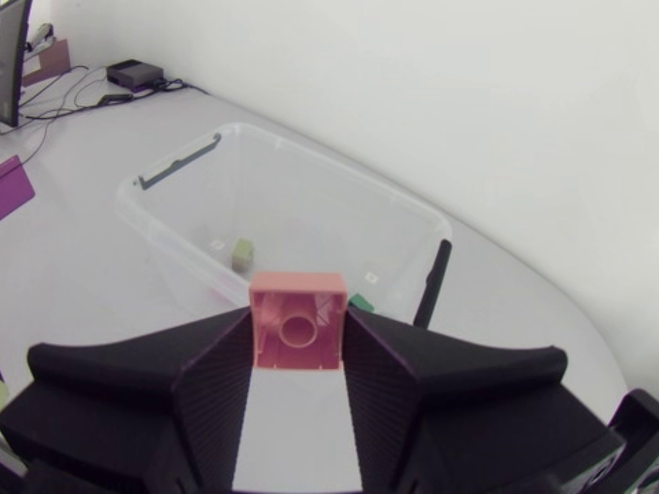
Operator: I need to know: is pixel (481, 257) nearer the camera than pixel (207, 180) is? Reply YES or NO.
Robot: NO
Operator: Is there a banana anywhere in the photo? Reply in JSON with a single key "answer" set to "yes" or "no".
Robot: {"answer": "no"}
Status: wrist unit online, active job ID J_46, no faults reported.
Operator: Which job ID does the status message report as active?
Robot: J_46
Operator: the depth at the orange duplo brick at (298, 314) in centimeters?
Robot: 9.8
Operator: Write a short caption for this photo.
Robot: Robot gripper at work over a tabletop bin
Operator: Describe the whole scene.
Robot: A dark gripper reaches over a pale tabletop beside a white wall. Near it sits a clear plastic bin with a few small items inside, and cables and dark electronics are visible toward the upper left.
